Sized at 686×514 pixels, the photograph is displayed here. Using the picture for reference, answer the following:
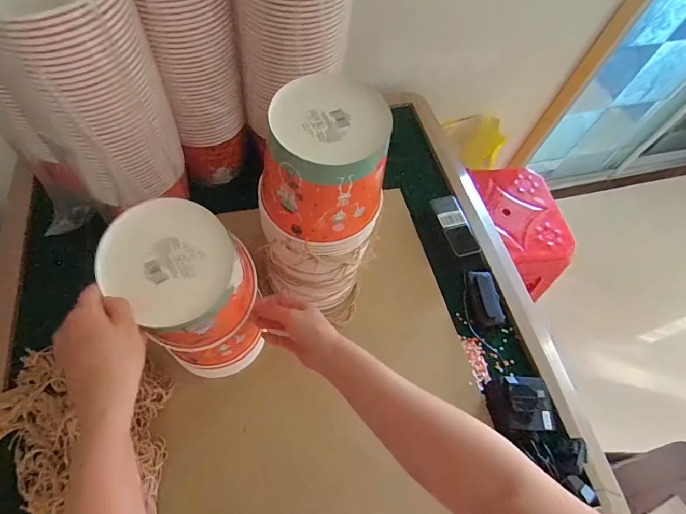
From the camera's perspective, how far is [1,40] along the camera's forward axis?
1.161 ft

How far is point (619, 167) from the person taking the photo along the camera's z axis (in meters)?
2.05

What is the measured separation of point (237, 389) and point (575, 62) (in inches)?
52.34

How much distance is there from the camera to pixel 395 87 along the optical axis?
1341mm

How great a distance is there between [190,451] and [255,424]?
0.331ft

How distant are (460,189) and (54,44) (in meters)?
0.74

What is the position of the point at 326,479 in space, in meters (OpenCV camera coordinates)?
(-0.025, 0.322, 0.583)

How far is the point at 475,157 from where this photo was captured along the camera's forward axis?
1318 millimetres

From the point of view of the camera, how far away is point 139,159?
1.773 ft

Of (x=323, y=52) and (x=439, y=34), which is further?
(x=439, y=34)

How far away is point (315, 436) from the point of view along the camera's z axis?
605mm

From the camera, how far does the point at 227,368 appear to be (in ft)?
1.90

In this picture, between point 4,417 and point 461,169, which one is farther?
point 461,169

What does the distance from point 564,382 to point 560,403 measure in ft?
0.14

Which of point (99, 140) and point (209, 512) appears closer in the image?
point (99, 140)

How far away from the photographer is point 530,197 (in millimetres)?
1105

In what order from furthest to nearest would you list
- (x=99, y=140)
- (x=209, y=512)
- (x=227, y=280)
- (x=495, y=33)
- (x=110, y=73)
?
1. (x=495, y=33)
2. (x=209, y=512)
3. (x=99, y=140)
4. (x=110, y=73)
5. (x=227, y=280)

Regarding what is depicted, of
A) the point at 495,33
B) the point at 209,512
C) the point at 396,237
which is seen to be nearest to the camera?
the point at 209,512

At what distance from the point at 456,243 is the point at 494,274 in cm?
9.0

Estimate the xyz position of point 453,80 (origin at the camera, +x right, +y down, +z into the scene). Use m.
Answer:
(0.335, -0.548, 1.285)

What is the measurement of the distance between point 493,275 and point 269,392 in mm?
454

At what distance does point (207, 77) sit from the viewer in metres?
0.59

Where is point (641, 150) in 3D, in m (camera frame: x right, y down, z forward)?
(1.359, -0.494, 2.007)
